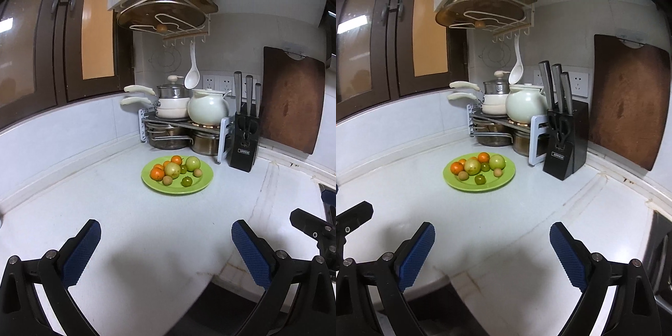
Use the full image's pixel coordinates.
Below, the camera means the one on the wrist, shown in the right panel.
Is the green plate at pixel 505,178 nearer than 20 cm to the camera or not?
no
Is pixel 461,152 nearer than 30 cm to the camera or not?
no
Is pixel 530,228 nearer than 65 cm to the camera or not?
yes
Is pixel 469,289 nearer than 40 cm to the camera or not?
yes
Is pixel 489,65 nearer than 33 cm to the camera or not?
no
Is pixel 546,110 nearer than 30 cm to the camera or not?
no
